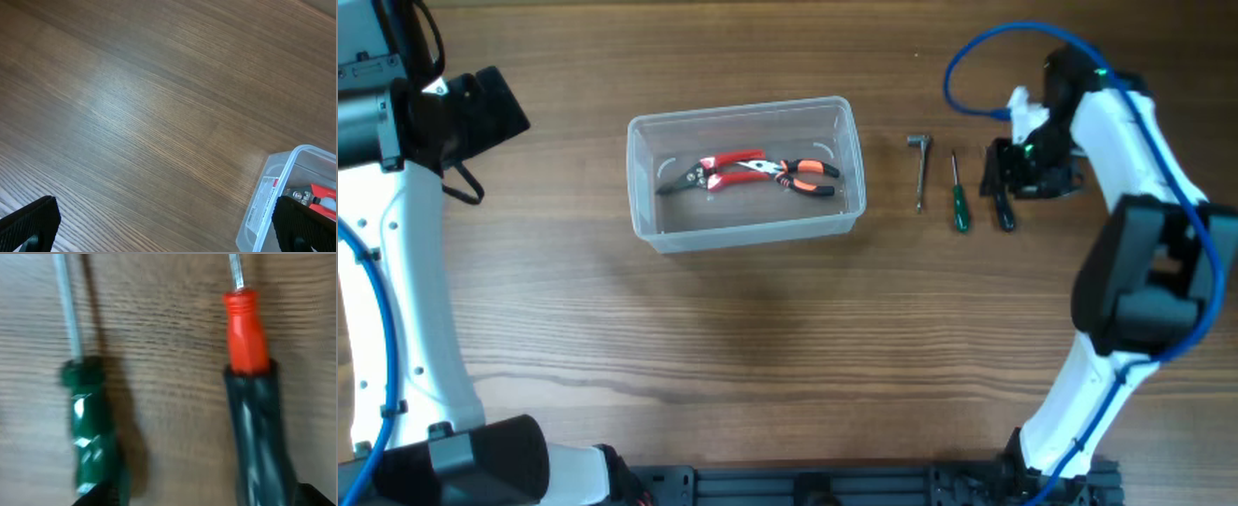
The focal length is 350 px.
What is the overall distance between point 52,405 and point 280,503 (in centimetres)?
9.4

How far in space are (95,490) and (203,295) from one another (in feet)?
0.21

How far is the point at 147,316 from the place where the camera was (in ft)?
0.39

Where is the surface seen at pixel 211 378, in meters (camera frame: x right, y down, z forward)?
(0.016, -0.001, 0.122)

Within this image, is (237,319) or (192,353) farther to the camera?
(192,353)

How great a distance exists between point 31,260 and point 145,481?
0.10m

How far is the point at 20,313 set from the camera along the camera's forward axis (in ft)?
0.43

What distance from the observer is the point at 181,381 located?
12.6 cm

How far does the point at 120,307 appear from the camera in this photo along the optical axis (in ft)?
0.39

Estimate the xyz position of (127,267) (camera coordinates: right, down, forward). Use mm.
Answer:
(-13, -36, 113)

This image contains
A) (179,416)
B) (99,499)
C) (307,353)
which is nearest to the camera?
(99,499)

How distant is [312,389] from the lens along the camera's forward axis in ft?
0.38

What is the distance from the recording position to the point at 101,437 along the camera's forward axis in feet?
0.42

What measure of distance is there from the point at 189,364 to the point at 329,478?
6.9 centimetres

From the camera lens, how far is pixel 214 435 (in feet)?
0.43

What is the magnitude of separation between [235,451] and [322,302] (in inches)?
2.50

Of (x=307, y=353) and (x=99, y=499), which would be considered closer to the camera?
(x=99, y=499)

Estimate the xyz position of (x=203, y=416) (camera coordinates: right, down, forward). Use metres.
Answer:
(0.013, 0.013, 0.130)

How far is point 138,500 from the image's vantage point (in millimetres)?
156

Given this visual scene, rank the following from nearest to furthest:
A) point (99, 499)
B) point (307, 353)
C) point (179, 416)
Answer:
point (99, 499), point (307, 353), point (179, 416)

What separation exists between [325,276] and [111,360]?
77 millimetres

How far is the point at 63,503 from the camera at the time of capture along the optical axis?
16.9 centimetres
